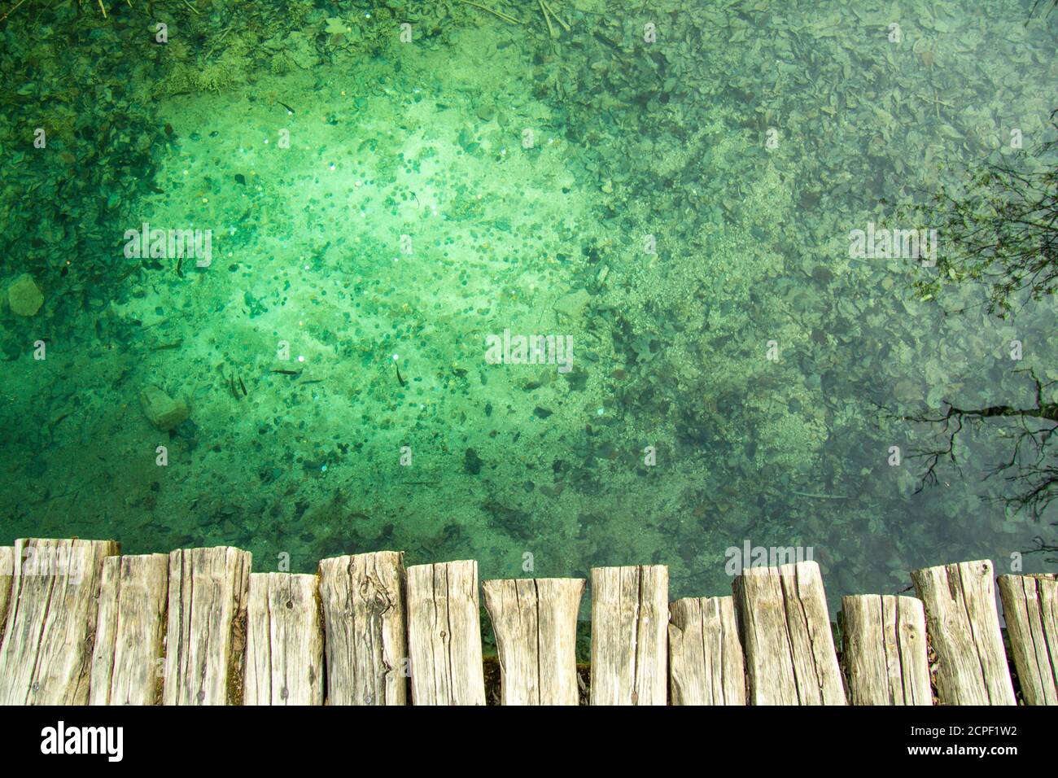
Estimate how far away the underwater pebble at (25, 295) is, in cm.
400.4
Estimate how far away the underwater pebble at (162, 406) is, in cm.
391.6
